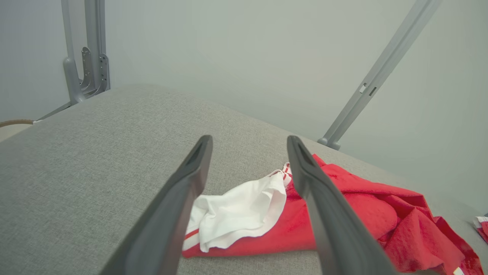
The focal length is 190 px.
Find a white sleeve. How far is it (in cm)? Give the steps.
Pixel: (244, 207)
Endpoints: (229, 190), (246, 236)
Size in pixels = √((246 - 229)² + (236 - 190)²) = 49 px
True size ≈ 5.2 cm
Depth = focal length × true size / size in pixels = 190 × 5.2 / 49 = 20.2 cm
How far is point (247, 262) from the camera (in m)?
0.194
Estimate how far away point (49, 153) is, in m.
0.217
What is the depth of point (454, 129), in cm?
68.7
